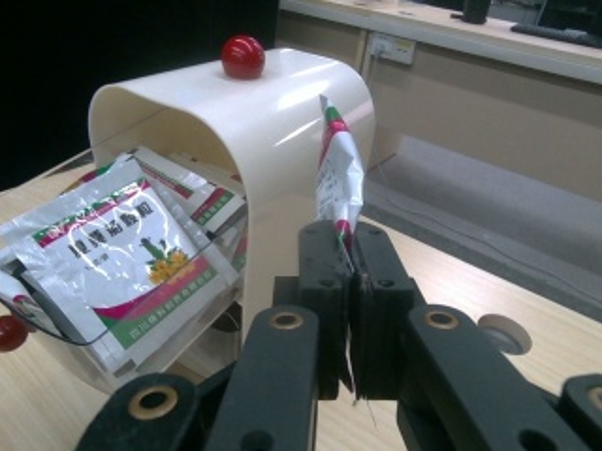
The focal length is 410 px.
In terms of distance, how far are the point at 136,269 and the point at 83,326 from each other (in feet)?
0.110

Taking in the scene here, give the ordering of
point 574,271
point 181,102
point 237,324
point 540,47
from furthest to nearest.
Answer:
point 574,271 > point 540,47 > point 237,324 > point 181,102

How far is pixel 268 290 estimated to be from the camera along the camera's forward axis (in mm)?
255

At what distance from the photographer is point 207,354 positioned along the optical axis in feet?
0.924

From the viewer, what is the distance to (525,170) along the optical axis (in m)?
1.441

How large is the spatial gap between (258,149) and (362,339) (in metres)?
0.143

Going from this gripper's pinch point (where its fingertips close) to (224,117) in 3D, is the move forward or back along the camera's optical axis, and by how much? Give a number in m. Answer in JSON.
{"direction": "forward", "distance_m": 0.086}

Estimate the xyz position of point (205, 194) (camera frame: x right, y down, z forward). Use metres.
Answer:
(-0.060, -0.020, 0.258)

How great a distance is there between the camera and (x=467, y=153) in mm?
1528

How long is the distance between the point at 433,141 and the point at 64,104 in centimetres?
124.1

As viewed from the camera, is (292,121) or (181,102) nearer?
(181,102)

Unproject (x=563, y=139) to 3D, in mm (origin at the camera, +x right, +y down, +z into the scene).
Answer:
(860, -281, 1332)

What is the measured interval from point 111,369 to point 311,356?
0.488ft

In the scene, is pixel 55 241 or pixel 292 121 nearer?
pixel 55 241

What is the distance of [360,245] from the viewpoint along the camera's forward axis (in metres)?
0.094

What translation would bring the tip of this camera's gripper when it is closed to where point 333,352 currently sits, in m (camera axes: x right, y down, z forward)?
(-0.002, 0.018, -0.033)

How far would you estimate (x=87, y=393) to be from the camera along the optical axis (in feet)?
0.964

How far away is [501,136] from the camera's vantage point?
1432 mm

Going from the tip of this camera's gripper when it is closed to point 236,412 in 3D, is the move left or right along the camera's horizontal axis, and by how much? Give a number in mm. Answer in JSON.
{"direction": "left", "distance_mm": 17}

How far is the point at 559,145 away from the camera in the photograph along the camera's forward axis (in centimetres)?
134.7

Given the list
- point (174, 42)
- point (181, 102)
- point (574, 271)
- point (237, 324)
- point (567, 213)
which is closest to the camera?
point (181, 102)

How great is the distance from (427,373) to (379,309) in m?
0.016

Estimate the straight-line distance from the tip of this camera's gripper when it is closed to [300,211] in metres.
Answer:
0.137

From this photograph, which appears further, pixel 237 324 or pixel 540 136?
pixel 540 136

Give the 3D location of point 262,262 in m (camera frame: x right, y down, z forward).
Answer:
(-0.022, 0.021, 0.233)

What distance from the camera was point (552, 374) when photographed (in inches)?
13.85

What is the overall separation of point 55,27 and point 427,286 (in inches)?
35.35
